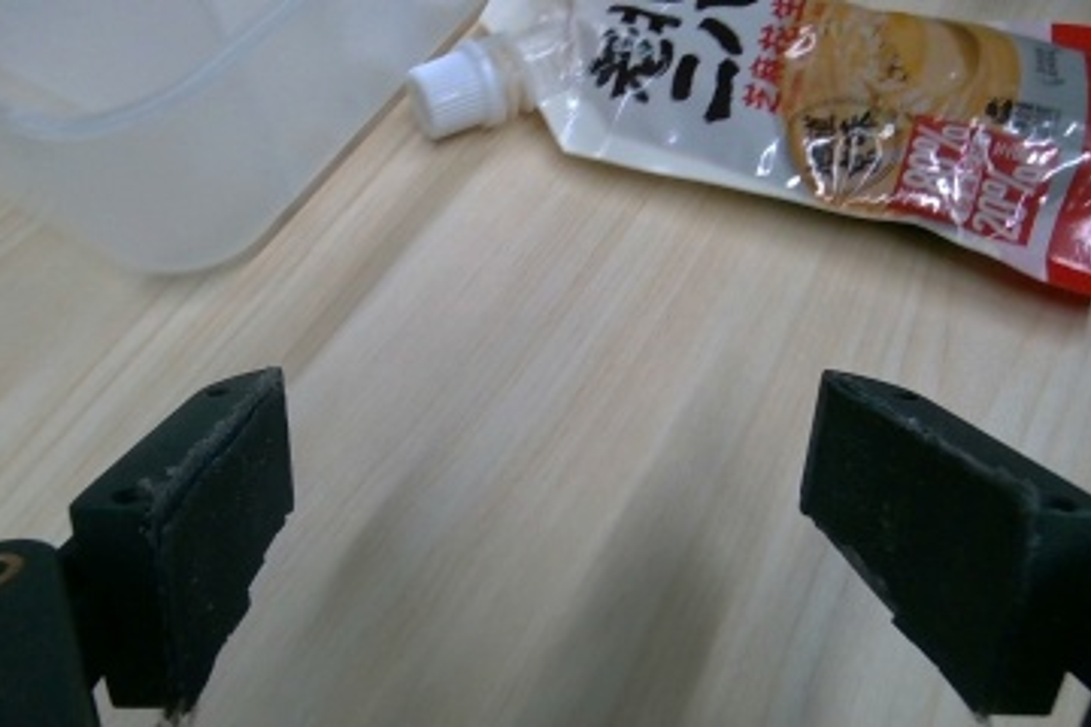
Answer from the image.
Operator: A guess about which side of the packet at pixel (x=937, y=125) the white cap at pixel (x=456, y=89) is on turned out correct. Which side was guessed, right or left?
Robot: Left
Operator: Suppose a light puff of air blows the white cap at pixel (x=456, y=89) slightly toward the camera's right. Do the white cap at pixel (x=456, y=89) and the packet at pixel (x=937, y=125) end up closer together or further apart?
Robot: Closer together
Operator: Is the part of the container at pixel (x=159, y=116) lost if only the right half of the frame is kept?
Robot: Yes
